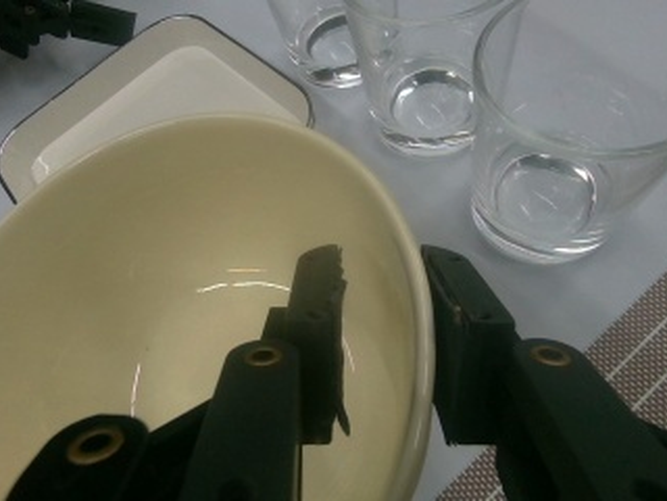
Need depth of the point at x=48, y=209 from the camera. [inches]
4.3 in

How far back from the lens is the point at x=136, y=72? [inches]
11.4 in

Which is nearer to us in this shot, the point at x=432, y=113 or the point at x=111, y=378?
the point at x=111, y=378

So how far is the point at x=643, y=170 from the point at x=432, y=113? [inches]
3.7 in

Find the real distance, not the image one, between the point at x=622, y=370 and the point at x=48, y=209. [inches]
7.9 in

